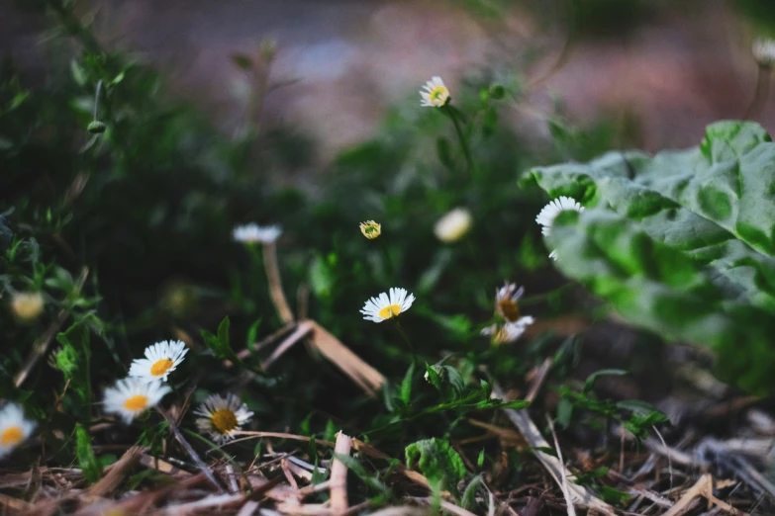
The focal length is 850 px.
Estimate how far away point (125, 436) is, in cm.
32.5
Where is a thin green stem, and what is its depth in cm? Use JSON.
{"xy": [460, 137], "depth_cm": 35.6}
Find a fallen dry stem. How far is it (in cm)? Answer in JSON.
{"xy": [339, 475], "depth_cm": 29.2}
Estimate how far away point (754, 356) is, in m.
0.26
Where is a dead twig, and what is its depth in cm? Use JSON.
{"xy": [550, 460], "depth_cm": 31.8}
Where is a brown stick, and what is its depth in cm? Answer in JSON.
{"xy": [190, 449], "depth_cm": 30.0}
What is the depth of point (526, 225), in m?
0.45
